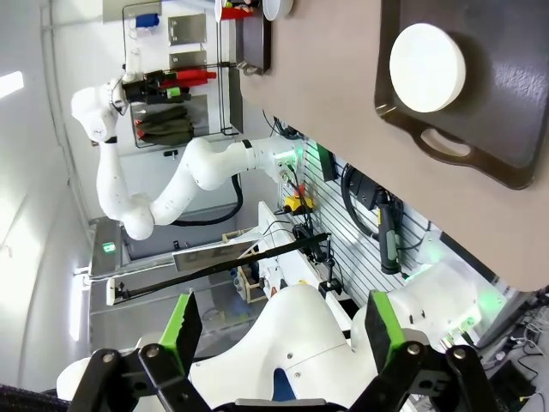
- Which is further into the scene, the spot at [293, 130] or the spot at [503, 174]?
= spot at [293, 130]
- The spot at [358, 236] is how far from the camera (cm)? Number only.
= 91.2
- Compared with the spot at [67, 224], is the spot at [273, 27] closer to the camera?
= Yes
